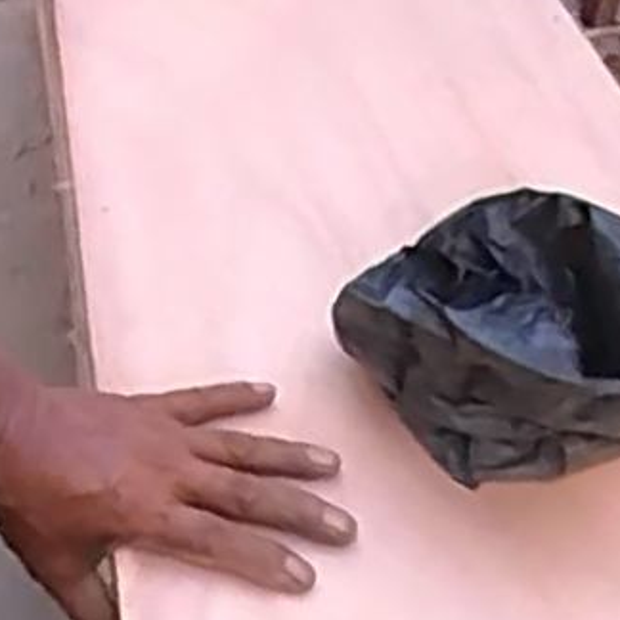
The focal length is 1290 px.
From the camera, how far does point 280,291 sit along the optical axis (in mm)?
762

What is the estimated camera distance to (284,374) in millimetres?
718

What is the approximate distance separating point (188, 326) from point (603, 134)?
33.3 cm

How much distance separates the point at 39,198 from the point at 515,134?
125.6cm

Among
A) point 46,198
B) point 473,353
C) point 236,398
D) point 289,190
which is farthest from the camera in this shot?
point 46,198

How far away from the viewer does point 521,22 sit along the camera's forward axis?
1.002 meters

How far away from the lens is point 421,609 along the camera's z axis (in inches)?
24.56

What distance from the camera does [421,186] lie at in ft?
2.729

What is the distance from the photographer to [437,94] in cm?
93.1

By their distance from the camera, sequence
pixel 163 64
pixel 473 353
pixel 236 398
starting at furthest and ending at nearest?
pixel 163 64, pixel 236 398, pixel 473 353

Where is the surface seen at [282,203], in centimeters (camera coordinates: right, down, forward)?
(-1.8, -6.7, 80.3)

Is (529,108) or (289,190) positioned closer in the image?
(289,190)

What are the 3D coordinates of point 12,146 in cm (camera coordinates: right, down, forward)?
(-47.8, -26.3, 204.2)

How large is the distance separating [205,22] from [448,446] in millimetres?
441

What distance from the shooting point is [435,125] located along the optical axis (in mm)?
899

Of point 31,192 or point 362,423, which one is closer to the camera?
point 362,423

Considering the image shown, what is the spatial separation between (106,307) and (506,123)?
324 millimetres

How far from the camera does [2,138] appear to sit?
205.7 cm

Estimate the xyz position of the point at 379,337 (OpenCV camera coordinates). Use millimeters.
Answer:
(35, 14, 661)

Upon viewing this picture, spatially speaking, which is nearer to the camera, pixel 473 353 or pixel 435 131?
pixel 473 353

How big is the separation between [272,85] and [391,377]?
0.324 m

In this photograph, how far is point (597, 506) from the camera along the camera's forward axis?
0.670 m

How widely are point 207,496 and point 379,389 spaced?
11.9 cm
